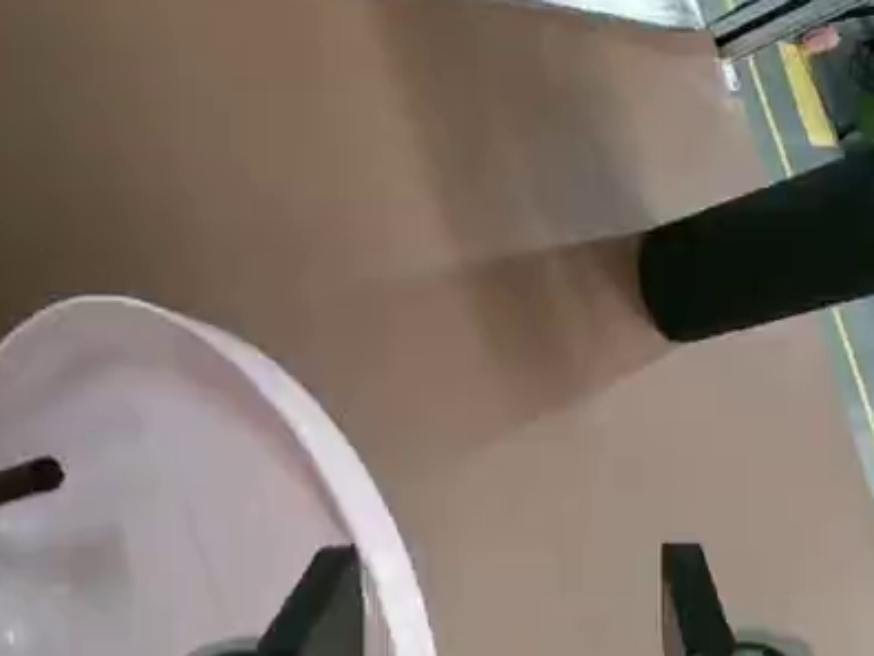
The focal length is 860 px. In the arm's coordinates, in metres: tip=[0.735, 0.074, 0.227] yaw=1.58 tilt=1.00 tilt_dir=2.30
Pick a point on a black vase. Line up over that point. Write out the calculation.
Black vase: pixel (835, 235)
Going straight down, the gripper lands at: (244, 608)
Gap right in the picture ≈ 0.362 m
Gap up in the picture ≈ 0.250 m
Picture right, in the arm's axes = (cos(yaw), sin(yaw)) = (cos(1.58), sin(1.58)) = (-0.009, 1.000)
Picture up, in the arm's axes = (-sin(yaw), cos(yaw)) = (-1.000, -0.009)
Move = gap right * picture right + gap up * picture up = 0.362 * (-0.009, 1.000) + 0.250 * (-1.000, -0.009) = (-0.253, 0.360) m
New position = tip + move = (0.735, 0.074) + (-0.253, 0.360) = (0.482, 0.434) m
Length of the move = sqrt((-0.253)^2 + 0.360^2) = 0.440 m
Already lined up (within 0.02 m)? 0.440 >= 0.02, so no
